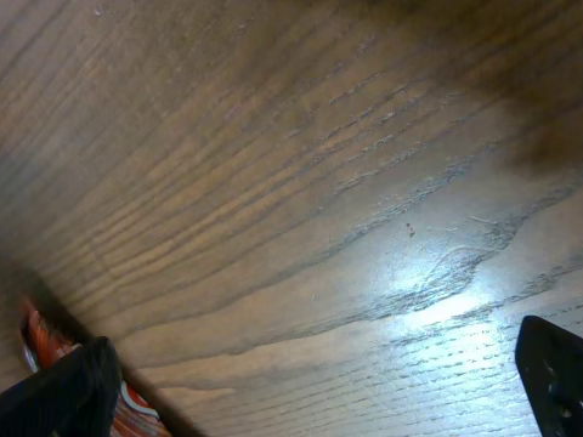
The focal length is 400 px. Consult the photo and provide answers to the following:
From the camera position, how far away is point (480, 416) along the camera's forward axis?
0.160 m

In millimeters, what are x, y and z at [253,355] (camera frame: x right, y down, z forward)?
(-19, 68, 197)

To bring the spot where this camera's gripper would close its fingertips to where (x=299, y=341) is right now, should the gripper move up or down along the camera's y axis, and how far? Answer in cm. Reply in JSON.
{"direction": "down", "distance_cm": 2.3}

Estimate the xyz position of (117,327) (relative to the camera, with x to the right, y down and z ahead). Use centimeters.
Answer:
(-10.0, 6.3, 23.0)

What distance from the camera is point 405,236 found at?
14.5cm

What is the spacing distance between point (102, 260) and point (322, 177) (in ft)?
0.444

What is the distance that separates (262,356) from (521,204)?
0.134m

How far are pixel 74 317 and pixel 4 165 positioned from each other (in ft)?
0.313

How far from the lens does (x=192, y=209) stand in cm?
17.9

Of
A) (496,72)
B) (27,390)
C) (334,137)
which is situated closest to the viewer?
(27,390)

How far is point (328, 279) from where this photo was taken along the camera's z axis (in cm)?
16.5

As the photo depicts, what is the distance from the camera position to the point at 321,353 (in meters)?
0.180

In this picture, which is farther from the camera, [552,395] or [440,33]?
[440,33]

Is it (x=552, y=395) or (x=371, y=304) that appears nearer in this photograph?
(x=552, y=395)

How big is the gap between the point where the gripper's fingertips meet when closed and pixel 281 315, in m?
0.087

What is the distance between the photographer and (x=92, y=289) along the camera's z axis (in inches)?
8.91

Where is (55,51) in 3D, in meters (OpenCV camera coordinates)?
(-0.104, -0.074, 0.177)

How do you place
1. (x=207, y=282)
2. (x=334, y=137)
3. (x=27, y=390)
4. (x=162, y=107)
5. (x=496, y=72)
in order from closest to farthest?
(x=27, y=390), (x=496, y=72), (x=334, y=137), (x=162, y=107), (x=207, y=282)

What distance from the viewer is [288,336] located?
7.25 inches

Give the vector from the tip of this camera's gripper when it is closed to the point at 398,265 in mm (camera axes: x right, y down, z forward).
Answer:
(38, -16, 56)

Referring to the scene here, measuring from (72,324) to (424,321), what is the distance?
0.691 ft

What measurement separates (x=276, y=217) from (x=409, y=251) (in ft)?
0.181

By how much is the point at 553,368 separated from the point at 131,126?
173 mm

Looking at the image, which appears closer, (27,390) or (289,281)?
(27,390)

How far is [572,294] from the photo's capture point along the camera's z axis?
13.0 cm

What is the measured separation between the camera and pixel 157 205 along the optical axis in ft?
0.610

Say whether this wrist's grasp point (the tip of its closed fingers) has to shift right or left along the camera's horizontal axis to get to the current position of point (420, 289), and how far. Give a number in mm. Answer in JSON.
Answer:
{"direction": "right", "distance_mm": 47}
